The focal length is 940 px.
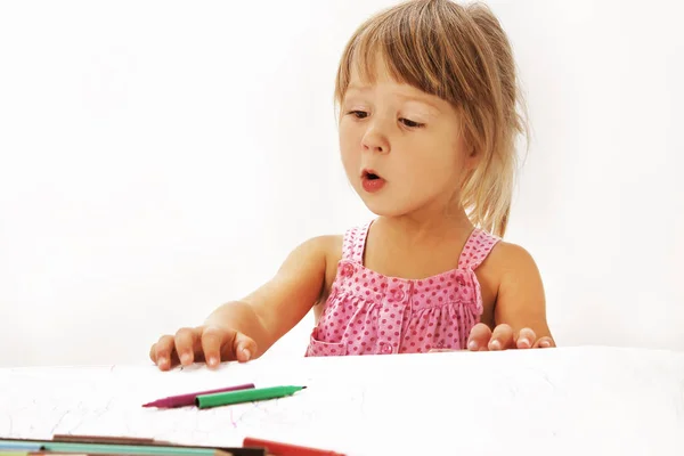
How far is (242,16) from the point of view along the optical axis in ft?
4.61

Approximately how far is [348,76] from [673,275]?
694 millimetres

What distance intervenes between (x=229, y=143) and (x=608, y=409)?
931 millimetres

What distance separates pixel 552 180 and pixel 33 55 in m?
0.78

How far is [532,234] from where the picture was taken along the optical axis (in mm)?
1412

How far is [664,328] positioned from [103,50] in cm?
92

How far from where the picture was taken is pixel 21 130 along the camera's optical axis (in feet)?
4.47

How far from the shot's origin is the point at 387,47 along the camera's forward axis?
0.91 meters

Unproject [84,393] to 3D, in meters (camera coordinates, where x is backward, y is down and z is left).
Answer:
(-0.61, 0.11, 0.17)

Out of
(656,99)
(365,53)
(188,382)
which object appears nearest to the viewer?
(188,382)

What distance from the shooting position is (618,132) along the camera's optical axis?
138 centimetres

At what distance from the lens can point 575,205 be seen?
4.58 ft

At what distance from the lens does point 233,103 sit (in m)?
1.40

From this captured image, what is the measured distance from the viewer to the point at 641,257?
139cm

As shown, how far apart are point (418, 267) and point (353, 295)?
0.07 m

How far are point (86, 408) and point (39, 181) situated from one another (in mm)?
871

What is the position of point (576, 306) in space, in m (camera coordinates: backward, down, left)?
(-1.40, 0.12, -0.35)

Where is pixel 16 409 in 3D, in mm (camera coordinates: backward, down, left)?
(-571, 111, 199)

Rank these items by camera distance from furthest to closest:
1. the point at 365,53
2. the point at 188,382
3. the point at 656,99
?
the point at 656,99, the point at 365,53, the point at 188,382

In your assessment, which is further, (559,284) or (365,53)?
(559,284)

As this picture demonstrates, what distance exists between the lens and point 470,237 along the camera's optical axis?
3.20 feet

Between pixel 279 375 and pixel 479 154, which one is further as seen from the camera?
pixel 479 154

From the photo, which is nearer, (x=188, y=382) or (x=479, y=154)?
(x=188, y=382)
